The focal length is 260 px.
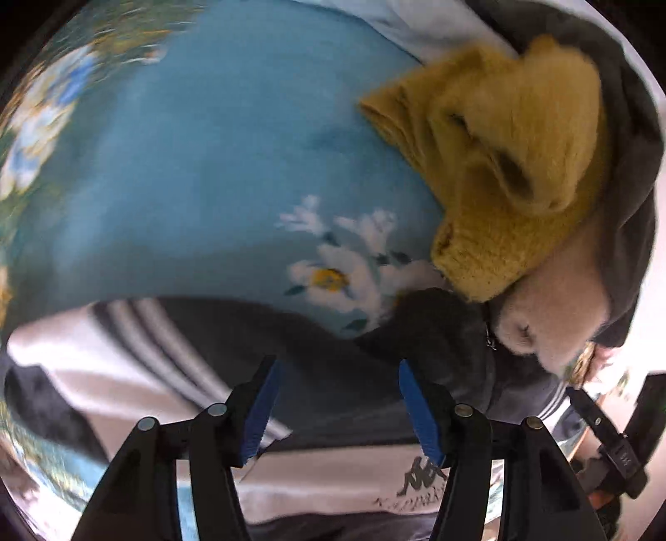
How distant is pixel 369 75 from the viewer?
0.565 ft

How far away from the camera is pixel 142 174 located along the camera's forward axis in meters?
0.154

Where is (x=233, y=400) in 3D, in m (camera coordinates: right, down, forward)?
(-0.036, 0.042, 0.079)

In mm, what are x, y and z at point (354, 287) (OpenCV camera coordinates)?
(16, 4, 202)

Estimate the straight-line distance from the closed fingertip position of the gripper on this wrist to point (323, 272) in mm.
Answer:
80

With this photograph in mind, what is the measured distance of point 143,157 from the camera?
0.151m

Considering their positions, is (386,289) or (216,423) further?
(386,289)

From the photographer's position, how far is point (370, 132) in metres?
0.182

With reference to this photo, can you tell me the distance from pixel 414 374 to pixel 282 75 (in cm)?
23.6

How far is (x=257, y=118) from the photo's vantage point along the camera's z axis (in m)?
0.166

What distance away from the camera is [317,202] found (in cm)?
18.7

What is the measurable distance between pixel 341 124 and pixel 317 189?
6.0cm

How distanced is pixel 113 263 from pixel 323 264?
0.610 ft

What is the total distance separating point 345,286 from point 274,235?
0.223 feet

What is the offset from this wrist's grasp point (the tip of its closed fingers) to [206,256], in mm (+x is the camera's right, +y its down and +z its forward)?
(-97, -55, 49)

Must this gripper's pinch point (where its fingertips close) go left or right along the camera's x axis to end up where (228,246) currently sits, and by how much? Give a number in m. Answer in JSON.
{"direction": "left", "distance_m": 0.080}

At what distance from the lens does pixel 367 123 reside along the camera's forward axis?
18.4 centimetres

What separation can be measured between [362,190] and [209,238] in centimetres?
12.4

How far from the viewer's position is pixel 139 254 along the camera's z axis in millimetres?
165

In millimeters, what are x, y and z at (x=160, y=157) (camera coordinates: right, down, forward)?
(-142, -103, 156)

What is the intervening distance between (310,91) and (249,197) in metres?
0.105

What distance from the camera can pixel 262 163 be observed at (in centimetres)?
17.4

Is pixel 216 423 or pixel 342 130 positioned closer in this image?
pixel 216 423

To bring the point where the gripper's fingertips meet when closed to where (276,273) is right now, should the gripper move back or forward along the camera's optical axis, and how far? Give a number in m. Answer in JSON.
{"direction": "forward", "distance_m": 0.061}
